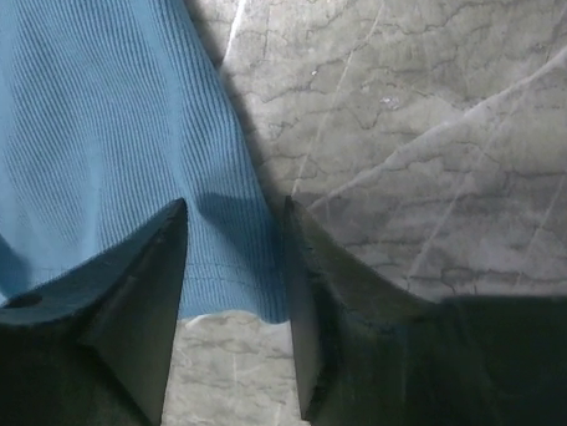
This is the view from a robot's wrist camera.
Measure the gap from the fingertips to the fabric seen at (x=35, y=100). Reply in plain English.
That's about 3.3 in.
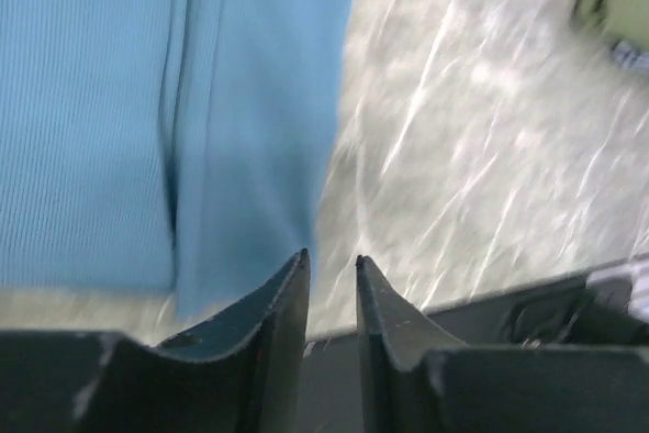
Measure the gap from the fingertips to the ribbed blue cloth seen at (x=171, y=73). Reply in plain English.
That's about 4.9 in.
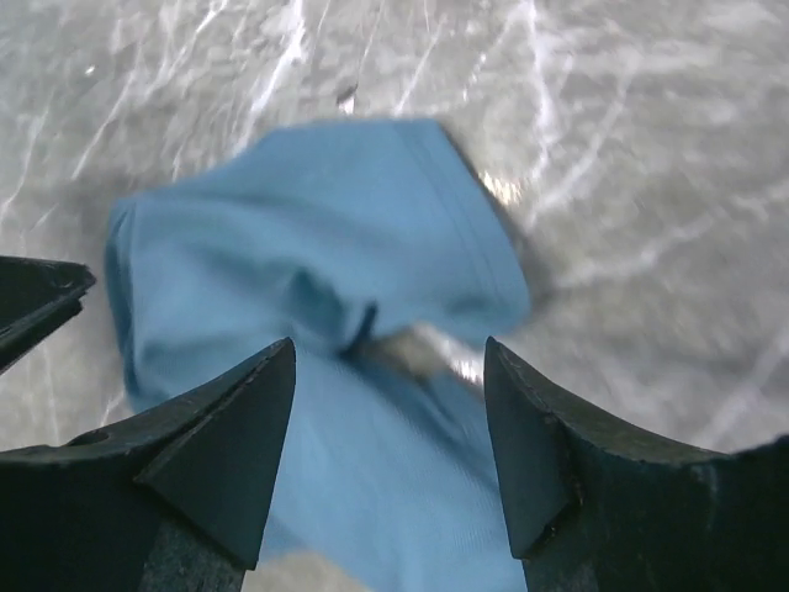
Measure the gap from the fingertips to the fabric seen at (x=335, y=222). Reply in plain English.
That's about 3.4 in.
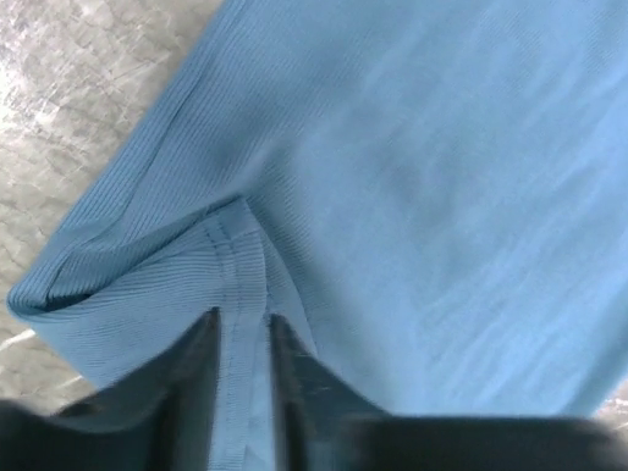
Measure the gap from the fingertips to the fabric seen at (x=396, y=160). Reply in plain English.
That's about 3.5 in.
